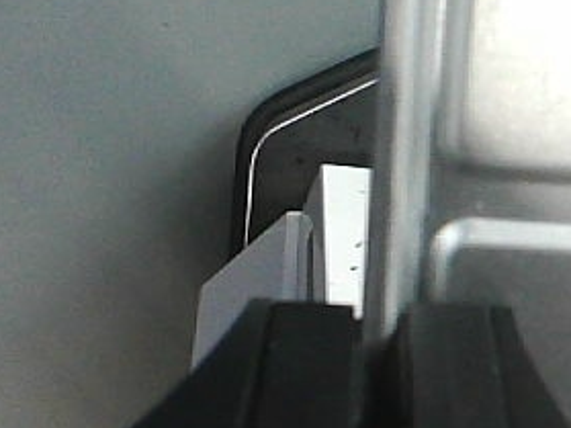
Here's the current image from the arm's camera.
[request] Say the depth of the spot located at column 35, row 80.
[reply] 0.965 m
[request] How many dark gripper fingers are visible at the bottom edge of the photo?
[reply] There are two dark gripper fingers visible.
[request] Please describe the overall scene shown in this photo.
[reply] The photo shows a plain grey surface on the left and a shiny, metallic-looking object with raised edges on the right. Between them are pale, box-like objects in front of a dark item with a rounded corner and a thin white line along its edge. Dark parts of the gripper appear blurred at the bottom.
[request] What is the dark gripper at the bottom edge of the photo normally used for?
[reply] Grasping and holding objects.
